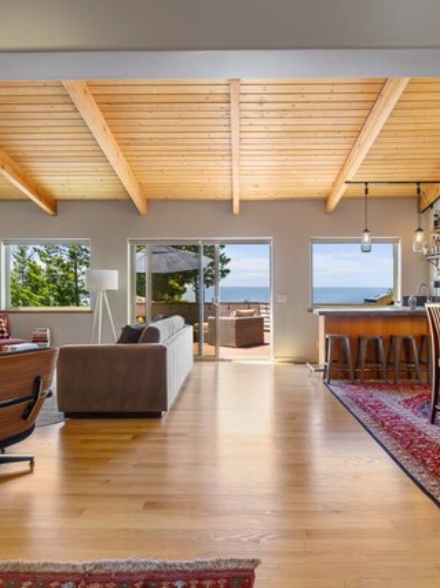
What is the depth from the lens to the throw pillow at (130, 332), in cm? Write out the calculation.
Edges: (116, 343), (147, 324)
Physical size across the view ~ 35.3 cm
Size in the image = sqrt((147 - 116)**2 + (343 - 324)**2) = 36 px
Focal length ~ 440 px
Distance from the camera = focal length * physical size / size in the image = 440 * 35.3 / 36 = 431.4 cm
